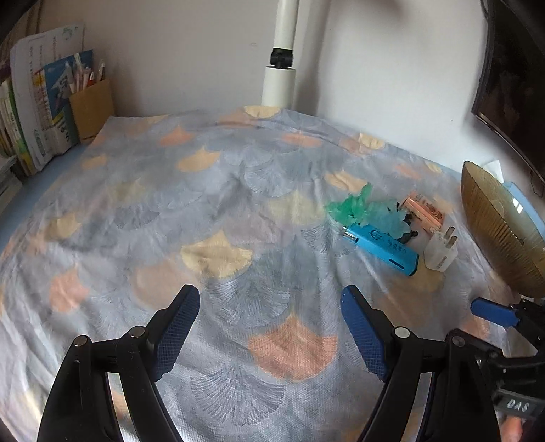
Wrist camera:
I need to know which of point 245,68 and point 352,384 is farther from the camera.
Answer:
point 245,68
I need the depth offset of point 416,249 relative to point 334,289, please. Measure in millimetres.
Answer:
37
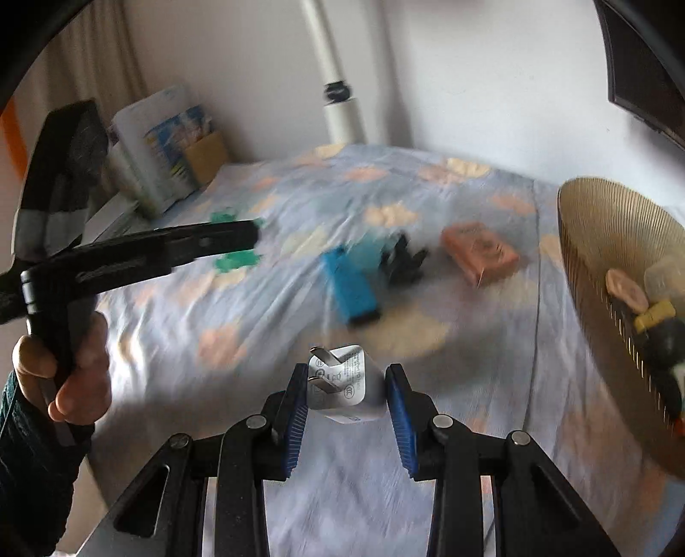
I need to know which of point 272,88 and point 311,264 is farther from the camera.
Answer:
point 272,88
I need the depth offset of point 329,139 relative to point 396,456, please. Measure in millimetres.
Answer:
293
